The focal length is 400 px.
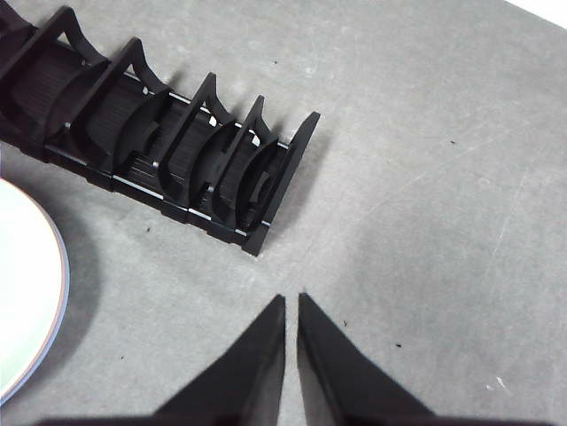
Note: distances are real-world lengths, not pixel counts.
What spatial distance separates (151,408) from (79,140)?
0.216m

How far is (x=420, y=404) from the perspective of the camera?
0.069m

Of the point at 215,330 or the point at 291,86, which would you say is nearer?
the point at 215,330

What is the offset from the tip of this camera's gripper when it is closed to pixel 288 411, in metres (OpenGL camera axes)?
(-0.003, -0.133, -0.203)

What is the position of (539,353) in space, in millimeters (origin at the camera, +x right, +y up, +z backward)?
(244, -139, -393)

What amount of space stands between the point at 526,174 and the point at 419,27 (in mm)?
239

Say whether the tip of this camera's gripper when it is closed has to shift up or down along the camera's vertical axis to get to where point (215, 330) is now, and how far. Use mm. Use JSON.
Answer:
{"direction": "down", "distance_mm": 71}

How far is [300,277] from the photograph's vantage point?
372 millimetres

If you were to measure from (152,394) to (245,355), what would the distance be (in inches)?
10.65

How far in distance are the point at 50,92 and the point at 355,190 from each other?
0.977 ft

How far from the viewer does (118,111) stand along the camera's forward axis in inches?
14.85

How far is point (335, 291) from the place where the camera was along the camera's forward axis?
0.374m

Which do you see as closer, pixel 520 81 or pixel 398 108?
pixel 398 108

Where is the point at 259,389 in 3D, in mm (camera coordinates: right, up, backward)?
(-6, -33, -75)

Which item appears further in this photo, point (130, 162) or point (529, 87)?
point (529, 87)

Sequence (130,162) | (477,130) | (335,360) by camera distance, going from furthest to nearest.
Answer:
(477,130) > (130,162) > (335,360)

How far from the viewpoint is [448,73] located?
51.9 cm

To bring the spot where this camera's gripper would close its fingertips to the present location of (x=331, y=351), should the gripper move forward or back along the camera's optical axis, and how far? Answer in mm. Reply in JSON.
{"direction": "back", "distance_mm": 38}

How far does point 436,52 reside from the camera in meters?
0.528

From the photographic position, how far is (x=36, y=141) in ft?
1.098

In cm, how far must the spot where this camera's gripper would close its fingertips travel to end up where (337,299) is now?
25.7

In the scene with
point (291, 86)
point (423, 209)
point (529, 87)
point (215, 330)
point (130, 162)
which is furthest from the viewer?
point (529, 87)

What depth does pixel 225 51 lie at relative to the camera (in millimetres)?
456

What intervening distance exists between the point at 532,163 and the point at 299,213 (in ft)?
1.006

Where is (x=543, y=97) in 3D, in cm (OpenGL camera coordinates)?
(34.1, 15.4, -54.0)

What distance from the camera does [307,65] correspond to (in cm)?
47.4

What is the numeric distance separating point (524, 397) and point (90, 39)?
21.98 inches
